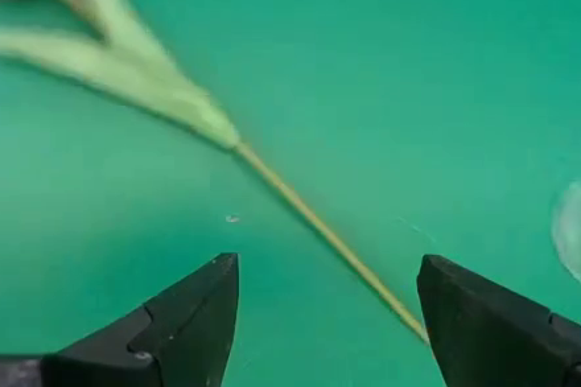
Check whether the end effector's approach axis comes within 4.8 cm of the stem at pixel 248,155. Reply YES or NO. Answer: YES
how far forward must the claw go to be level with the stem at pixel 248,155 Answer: 10.4 cm
